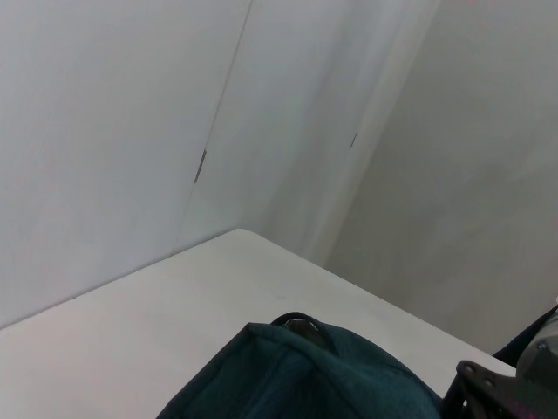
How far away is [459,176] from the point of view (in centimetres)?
168.2

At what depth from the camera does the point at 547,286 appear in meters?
1.632

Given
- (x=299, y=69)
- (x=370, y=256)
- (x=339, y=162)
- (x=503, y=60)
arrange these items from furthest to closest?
(x=370, y=256)
(x=503, y=60)
(x=339, y=162)
(x=299, y=69)

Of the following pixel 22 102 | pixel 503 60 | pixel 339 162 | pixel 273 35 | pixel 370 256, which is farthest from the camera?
pixel 370 256

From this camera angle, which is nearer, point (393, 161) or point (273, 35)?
point (273, 35)

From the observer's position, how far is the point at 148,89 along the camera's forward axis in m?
0.492

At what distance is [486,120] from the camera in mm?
1623

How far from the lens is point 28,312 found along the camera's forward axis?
0.488m

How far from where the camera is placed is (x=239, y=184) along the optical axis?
0.801 metres

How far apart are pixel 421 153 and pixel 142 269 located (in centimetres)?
127.6

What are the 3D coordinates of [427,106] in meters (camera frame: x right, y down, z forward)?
(0.487, -0.335, 1.688)

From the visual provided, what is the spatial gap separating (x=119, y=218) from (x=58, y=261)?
0.255ft

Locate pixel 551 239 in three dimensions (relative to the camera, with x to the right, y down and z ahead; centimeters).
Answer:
(83.2, 8.2, 160.7)

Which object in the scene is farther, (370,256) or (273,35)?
(370,256)

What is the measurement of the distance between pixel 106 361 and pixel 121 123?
214mm

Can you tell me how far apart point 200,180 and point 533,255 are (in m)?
1.315

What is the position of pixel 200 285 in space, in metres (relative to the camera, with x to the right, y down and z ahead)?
(-0.090, 0.091, 0.662)

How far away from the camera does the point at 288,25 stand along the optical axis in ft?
2.285

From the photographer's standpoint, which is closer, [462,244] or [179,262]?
[179,262]

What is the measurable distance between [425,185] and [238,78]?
1218mm

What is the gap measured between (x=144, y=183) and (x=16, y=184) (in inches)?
6.63

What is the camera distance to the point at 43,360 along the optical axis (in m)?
0.451

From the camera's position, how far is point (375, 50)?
1145mm
